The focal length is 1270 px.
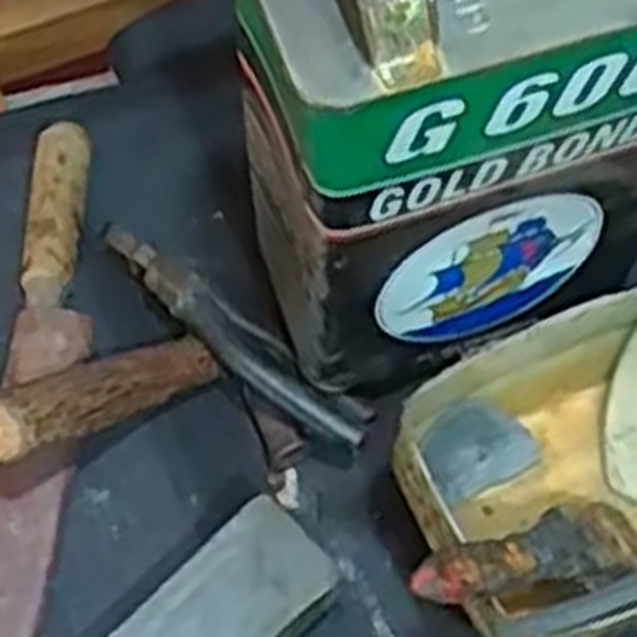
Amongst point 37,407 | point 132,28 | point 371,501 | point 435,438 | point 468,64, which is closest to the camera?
point 468,64

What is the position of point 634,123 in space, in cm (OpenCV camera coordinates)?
(11.6, -7.2, 47.6)

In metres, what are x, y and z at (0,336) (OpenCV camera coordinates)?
(-0.154, 0.009, 0.610)

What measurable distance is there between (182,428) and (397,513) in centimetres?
11.2

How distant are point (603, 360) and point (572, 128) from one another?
0.170 m

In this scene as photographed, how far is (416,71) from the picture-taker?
1.369 feet

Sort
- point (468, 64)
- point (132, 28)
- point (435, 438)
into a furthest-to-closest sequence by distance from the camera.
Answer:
point (132, 28), point (435, 438), point (468, 64)

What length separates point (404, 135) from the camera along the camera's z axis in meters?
0.428

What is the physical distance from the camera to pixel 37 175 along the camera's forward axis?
63.0 centimetres

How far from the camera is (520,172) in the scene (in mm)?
477

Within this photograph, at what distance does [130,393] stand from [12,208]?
0.461 feet

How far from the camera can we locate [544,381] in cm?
59.6

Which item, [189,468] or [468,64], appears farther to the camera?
[189,468]

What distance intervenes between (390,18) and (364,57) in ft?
0.052

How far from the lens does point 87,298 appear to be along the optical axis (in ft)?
2.205

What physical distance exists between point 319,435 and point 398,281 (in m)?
0.126

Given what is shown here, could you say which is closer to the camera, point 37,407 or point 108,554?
point 37,407

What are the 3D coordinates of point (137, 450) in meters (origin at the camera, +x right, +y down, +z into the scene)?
(-0.087, 0.063, 0.607)

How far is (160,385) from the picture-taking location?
588mm

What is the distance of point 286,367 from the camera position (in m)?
0.630

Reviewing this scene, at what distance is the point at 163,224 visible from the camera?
2.282 feet

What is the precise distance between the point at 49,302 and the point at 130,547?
124mm
